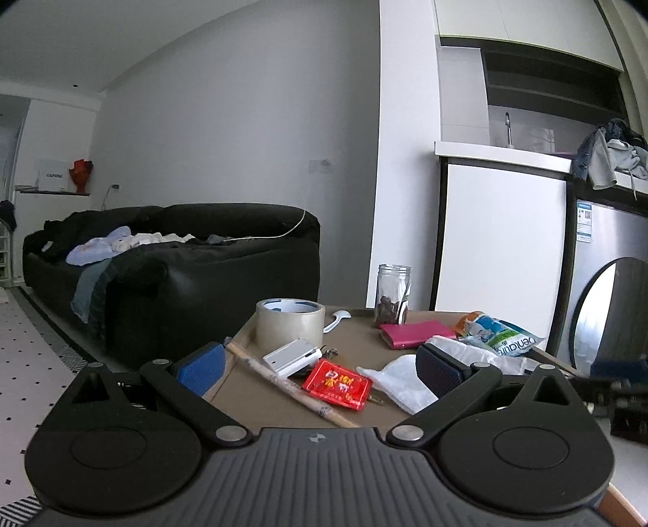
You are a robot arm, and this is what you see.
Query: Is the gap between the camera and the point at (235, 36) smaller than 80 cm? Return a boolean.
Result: false
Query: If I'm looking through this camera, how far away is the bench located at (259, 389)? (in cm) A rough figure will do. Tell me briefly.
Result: It's 27 cm away.
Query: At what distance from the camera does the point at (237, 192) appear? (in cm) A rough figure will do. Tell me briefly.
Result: Estimated at 201 cm.
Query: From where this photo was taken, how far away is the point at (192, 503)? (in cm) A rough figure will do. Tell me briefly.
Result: 4 cm, roughly.
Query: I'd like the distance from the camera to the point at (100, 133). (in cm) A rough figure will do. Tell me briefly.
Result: 286 cm, roughly.
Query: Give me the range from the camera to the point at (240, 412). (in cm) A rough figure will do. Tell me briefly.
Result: The camera is 23 cm from the point at (240, 412).
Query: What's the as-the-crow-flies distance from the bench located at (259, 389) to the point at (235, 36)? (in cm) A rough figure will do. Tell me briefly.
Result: Close to 271 cm.
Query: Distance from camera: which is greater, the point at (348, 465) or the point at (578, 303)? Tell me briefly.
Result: My answer is the point at (578, 303).
